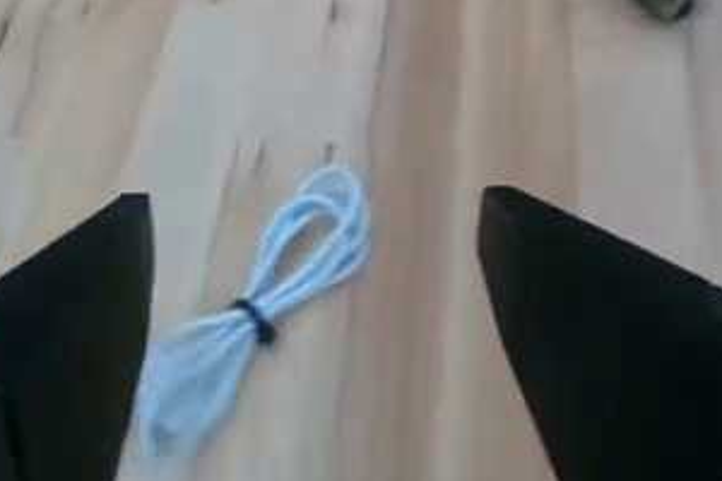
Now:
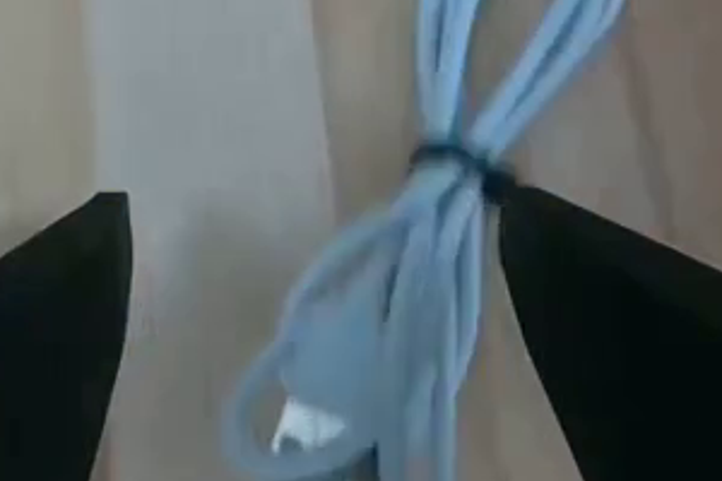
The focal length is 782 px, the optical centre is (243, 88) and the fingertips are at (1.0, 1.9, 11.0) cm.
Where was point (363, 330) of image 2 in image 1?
[176, 370]
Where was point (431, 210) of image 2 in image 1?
[228, 327]
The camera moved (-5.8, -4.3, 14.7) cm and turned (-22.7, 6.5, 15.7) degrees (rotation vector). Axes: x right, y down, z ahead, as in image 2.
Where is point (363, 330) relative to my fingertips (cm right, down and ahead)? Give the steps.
Same point in image 1: (176, 370)
Lens distortion: small
With the camera's turn undone = (176, 370) rotated by (22.7, -6.5, -15.7) degrees = (126, 72)
Shift in y = 72 - 330 = -258 px
Pixels from centre = 72 - 88 = -16 px
Depth = (focal length * move down - pixels from centre * move ahead) / shift = (782 * (-4.3) - (-16) * 14.7) / (-258) = (-3362.6 - (-235.2)) / (-258) = -3127.4 / (-258) = 12.1 cm
Right of the camera = (x - centre x) * depth / focal length = (363 - 243) * 12.1 / 782 = 1.9 cm
Down from the camera = (y - centre y) * depth / focal length = (330 - 88) * 12.1 / 782 = 3.7 cm
From the fingertips = (right, down, depth) - fingertips = (1.9, 3.7, 12.1) - (1.0, 1.9, 11.0) = (0.9, 1.8, 1.1) cm
Would closing now pinch that exact spot? no
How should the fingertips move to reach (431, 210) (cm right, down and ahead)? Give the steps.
Same point in image 1: (228, 327)
Lens distortion: small
With the camera's turn undone = (228, 327) rotated by (22.7, -6.5, -15.7) degrees = (162, 21)
Shift in x = 162 - 431 = -269 px
Pixels from centre = 162 - 243 = -81 px
Depth = (focal length * move right - pixels from centre * move ahead) / shift = (782 * (-5.8) - (-81) * 14.7) / (-269) = (-4535.6 - (-1190.7)) / (-269) = -3344.9 / (-269) = 12.4 cm
Right of the camera = (x - centre x) * depth / focal length = (431 - 243) * 12.4 / 782 = 3.0 cm
Down from the camera = (y - centre y) * depth / focal length = (210 - 88) * 12.4 / 782 = 1.9 cm
From the fingertips = (right, down, depth) - fingertips = (3.0, 1.9, 12.4) - (1.0, 1.9, 11.0) = (2.0, 0.0, 1.4) cm
Would closing now pinch that exact spot? maybe
